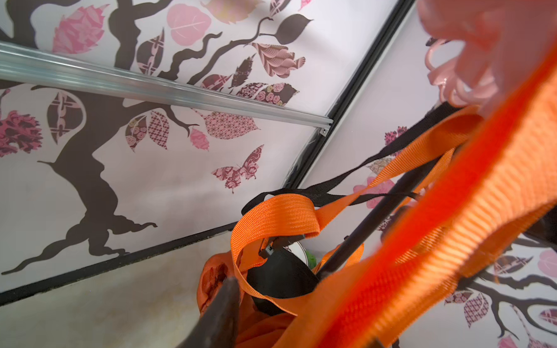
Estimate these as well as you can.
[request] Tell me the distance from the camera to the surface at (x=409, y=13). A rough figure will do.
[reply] 0.59 m.
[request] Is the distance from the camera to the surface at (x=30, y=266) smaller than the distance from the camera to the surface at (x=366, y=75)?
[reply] Yes.
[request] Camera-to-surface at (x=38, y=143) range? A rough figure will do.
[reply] 0.31 m.
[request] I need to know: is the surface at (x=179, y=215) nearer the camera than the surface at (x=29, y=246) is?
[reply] No.
